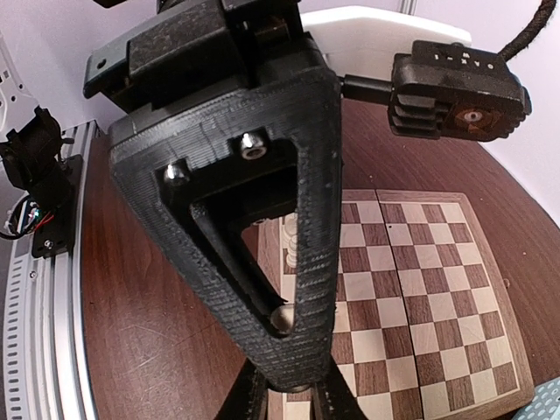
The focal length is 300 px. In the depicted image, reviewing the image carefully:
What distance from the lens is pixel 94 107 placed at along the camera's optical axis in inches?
19.24

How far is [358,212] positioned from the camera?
1.117 feet

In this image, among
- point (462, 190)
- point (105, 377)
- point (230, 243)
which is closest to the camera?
point (230, 243)

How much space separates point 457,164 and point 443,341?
0.326 metres

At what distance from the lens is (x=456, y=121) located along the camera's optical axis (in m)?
0.097

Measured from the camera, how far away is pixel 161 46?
0.061 metres

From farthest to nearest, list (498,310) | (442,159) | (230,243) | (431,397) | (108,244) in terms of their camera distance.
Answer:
(442,159) > (108,244) > (498,310) > (431,397) > (230,243)

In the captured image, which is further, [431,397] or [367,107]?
[367,107]

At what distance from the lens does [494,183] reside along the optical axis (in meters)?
0.427

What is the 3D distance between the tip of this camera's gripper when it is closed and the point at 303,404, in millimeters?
158

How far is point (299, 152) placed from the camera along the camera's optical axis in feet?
0.222

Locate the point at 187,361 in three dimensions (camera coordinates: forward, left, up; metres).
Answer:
(0.247, 0.092, -0.147)

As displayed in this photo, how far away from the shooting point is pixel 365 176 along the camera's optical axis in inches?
16.43

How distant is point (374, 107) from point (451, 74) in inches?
20.13

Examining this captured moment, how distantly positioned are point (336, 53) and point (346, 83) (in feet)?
0.038

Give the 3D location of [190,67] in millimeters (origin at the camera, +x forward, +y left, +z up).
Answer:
(65, 23, 34)

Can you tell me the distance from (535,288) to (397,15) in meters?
0.413

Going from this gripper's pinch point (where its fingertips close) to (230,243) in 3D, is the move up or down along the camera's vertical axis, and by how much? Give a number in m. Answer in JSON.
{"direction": "up", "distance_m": 0.043}

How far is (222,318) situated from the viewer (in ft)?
0.239

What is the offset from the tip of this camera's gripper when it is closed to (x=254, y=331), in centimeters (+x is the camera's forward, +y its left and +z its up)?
(-2.0, 0.9, 2.3)

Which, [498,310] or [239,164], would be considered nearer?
[239,164]

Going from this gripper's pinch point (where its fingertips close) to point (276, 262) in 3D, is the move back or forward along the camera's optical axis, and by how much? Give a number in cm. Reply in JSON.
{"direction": "forward", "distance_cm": 20.4}

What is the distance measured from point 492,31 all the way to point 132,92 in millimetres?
631

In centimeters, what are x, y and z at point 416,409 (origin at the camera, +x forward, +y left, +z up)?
(19.9, -11.5, -17.5)

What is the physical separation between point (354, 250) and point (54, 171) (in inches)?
15.61

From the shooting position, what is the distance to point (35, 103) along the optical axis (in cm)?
25.5

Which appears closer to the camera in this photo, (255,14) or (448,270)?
(255,14)
